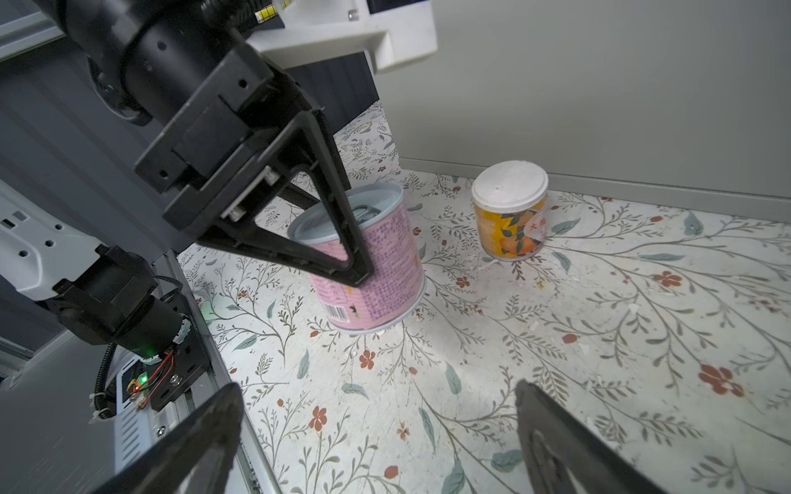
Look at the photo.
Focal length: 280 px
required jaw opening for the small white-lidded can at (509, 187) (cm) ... 6.2
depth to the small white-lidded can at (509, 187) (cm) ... 25.5
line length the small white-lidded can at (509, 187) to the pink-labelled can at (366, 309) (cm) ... 17.9
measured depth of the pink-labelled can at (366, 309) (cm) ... 15.9
